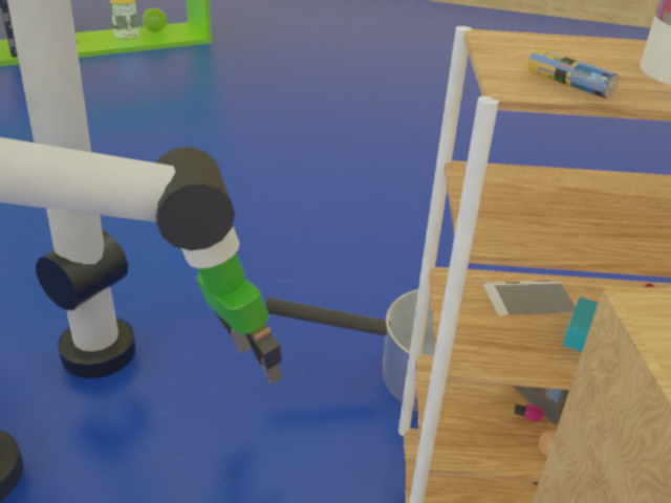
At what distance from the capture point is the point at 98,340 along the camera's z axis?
954 mm

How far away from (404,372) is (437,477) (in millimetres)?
142

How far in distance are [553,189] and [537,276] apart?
138 millimetres

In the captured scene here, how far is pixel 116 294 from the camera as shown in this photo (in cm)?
112.3

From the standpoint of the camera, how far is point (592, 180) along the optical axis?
669mm

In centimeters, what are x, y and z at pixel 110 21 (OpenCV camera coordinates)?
(-76.5, -78.3, 235.2)

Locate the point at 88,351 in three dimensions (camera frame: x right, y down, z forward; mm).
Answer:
(-343, 139, 961)

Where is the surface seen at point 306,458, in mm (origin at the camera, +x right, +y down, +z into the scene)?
(-36, 260, 869)

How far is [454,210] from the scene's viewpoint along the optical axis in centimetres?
60.9

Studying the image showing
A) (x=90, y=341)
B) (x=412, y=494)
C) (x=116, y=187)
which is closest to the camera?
(x=116, y=187)

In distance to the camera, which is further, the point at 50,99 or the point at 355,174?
the point at 355,174

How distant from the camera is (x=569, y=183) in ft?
2.169

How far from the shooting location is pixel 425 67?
2113mm

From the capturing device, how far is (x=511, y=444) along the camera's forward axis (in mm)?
727

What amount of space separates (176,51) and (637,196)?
5.775 ft

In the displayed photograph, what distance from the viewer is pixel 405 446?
0.883m

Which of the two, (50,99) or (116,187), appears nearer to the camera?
(116,187)

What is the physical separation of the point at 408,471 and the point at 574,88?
0.529 metres

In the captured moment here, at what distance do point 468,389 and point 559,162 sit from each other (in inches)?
37.96

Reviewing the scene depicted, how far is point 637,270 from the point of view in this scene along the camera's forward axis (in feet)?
1.801

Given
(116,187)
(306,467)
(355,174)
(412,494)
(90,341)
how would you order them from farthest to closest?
(355,174) > (90,341) > (306,467) > (412,494) > (116,187)

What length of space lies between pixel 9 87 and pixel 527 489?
164.2 centimetres

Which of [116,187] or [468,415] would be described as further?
[468,415]
